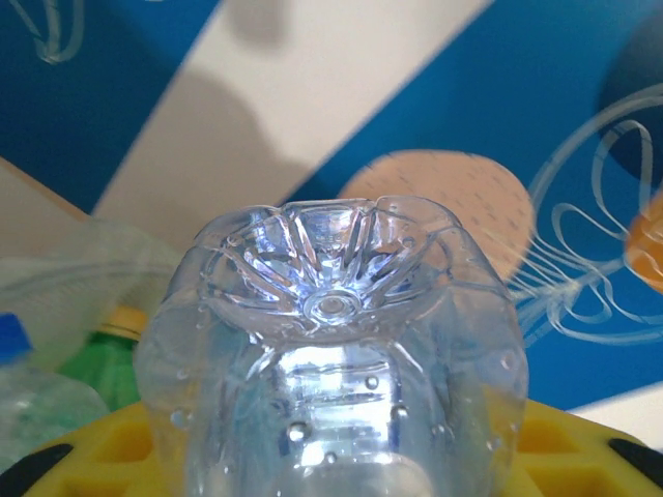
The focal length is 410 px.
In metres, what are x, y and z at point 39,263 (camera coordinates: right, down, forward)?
(-0.138, 0.007, 0.190)

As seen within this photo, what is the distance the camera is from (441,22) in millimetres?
254

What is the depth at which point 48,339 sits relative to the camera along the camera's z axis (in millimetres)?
202

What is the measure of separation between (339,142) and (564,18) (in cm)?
16.2

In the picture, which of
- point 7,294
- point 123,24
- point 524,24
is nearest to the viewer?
point 7,294

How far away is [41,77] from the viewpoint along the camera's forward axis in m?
0.32

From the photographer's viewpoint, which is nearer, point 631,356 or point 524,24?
point 524,24

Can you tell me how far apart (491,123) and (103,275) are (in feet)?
0.87

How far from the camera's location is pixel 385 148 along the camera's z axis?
1.019 feet

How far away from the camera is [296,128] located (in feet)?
1.02

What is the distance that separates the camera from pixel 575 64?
0.26 meters

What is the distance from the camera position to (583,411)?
46.7 centimetres

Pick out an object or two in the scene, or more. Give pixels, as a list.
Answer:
- close-up clear bottle [332, 342]

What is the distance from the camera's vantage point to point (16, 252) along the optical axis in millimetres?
449

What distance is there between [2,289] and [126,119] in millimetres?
198

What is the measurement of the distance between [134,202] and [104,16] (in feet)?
0.52

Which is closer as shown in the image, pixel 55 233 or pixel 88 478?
pixel 88 478

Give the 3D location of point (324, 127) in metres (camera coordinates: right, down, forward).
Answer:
(-0.005, -0.090, 0.307)
